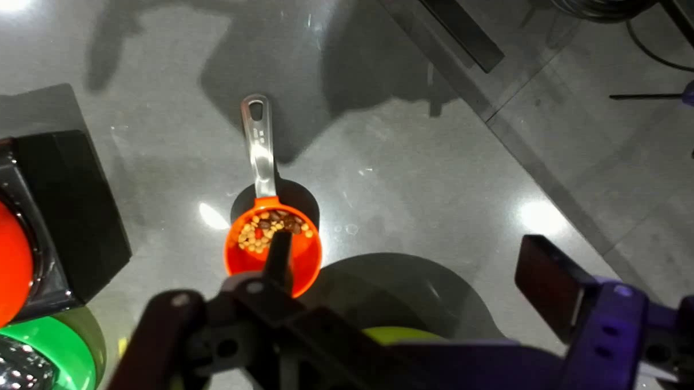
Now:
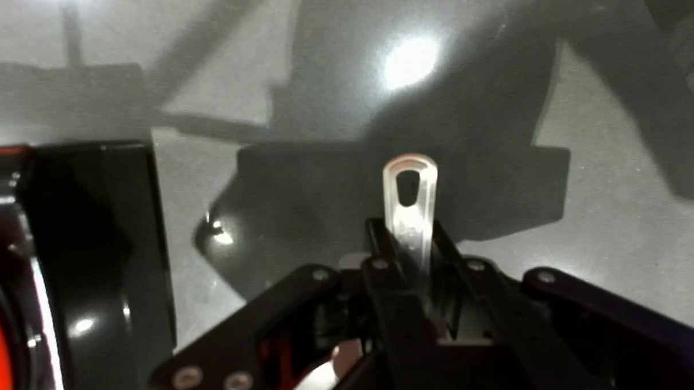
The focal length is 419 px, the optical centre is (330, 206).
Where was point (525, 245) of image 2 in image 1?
[333, 156]
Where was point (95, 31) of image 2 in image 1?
[37, 66]
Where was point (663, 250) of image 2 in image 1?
[420, 145]
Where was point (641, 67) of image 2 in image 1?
[377, 33]
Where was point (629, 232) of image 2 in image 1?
[395, 137]
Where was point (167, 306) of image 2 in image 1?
[119, 230]
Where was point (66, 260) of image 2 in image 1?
[44, 193]
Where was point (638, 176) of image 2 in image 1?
[393, 101]
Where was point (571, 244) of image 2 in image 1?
[362, 150]
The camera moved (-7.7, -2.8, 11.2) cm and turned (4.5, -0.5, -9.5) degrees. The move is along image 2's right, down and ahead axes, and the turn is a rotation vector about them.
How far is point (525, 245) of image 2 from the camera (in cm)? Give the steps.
Same point in image 1: (333, 156)
Lens distortion: small
Corrected for the turn = (333, 156) rotated by (-4.5, 0.5, 9.5) degrees = (342, 190)
Shift in x = 342 - 525 = -183 px
Pixels from centre = 342 - 330 = 12 px
Depth = (focal length * move right - pixels from centre * move ahead) / shift = (419 * (-7.7) - 12 * 11.2) / (-183) = (-3226.3 - 134.4) / (-183) = -3360.7 / (-183) = 18.4 cm
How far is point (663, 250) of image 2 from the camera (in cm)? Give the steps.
Same point in image 1: (420, 145)
Lens distortion: small
Corrected for the turn = (420, 145) rotated by (-4.5, 0.5, 9.5) degrees = (429, 194)
Shift in x = 429 - 663 = -234 px
Pixels from centre = 429 - 330 = 99 px
Depth = (focal length * move right - pixels from centre * move ahead) / shift = (419 * (-7.7) - 99 * 11.2) / (-234) = (-3226.3 - 1108.8) / (-234) = -4335.1 / (-234) = 18.5 cm
